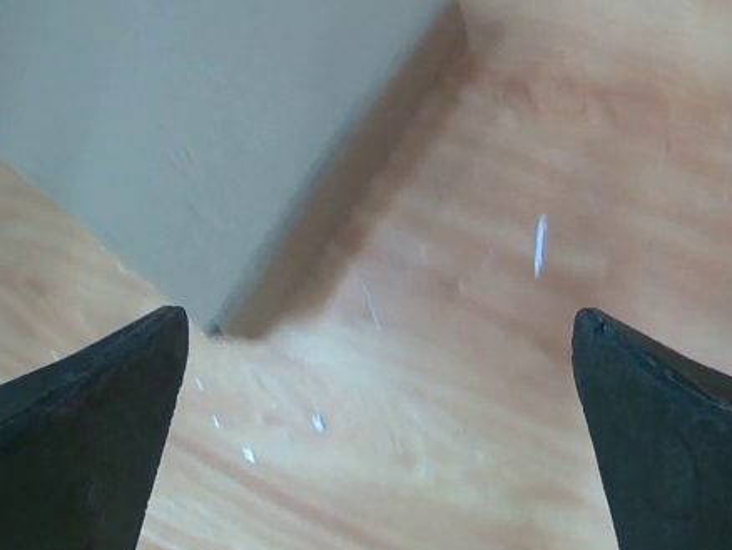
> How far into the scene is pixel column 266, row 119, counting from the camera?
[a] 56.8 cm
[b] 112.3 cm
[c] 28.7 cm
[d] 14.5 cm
c
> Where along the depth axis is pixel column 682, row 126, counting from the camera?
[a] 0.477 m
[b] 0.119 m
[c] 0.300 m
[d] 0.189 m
c
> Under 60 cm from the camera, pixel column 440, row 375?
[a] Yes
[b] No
a
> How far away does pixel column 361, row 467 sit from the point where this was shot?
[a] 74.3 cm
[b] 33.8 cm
b
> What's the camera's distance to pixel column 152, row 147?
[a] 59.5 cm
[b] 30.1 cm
b
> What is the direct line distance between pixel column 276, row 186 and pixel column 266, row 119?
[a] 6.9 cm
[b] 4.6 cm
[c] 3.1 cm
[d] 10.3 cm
c
